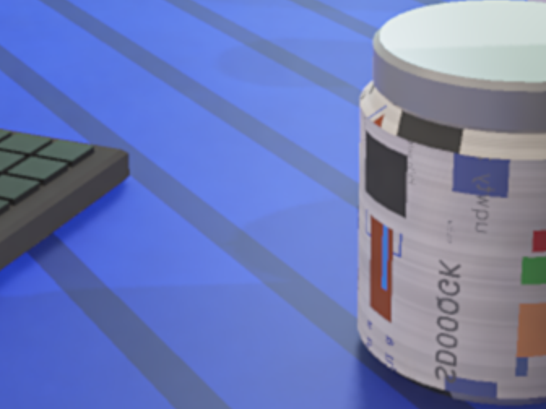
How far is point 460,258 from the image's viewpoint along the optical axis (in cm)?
39.0

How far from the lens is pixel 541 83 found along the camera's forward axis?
370 millimetres

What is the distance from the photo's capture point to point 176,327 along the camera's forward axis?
1.498 ft

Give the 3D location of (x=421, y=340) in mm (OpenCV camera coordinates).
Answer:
(43, 39, 407)

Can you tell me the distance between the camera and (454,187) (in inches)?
15.06

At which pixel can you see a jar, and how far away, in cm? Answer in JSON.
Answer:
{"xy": [468, 195], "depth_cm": 38.2}

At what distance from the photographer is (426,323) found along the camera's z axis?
0.404 m

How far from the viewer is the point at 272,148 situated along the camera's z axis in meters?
0.592

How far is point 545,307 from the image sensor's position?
15.46 inches

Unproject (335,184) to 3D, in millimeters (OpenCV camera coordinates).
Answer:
(25, -8, 558)

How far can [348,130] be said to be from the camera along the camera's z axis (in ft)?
2.000
